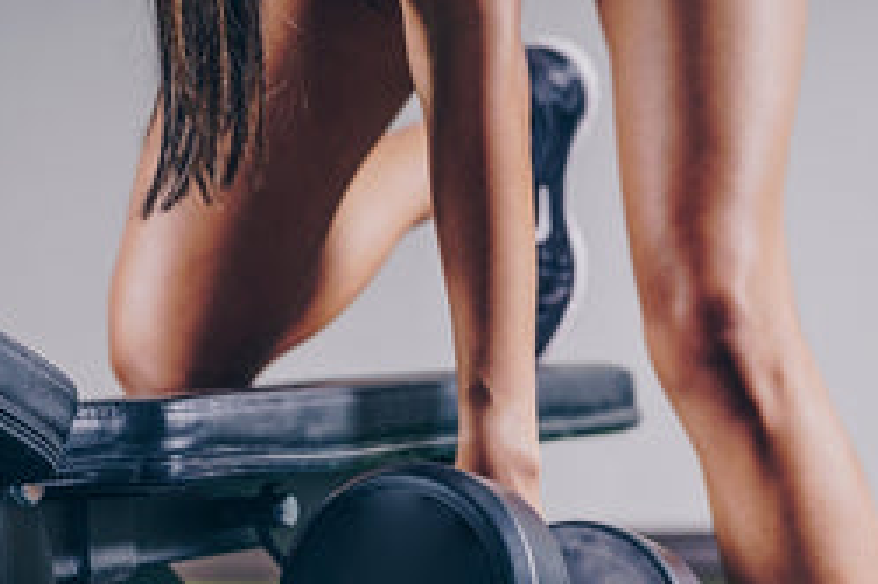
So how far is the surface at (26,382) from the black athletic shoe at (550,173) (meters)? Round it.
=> 0.8 m
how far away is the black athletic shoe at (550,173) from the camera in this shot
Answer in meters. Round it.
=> 2.0 m
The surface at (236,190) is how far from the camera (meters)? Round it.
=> 1.8 m
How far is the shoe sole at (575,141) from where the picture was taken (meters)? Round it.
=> 2.0 m
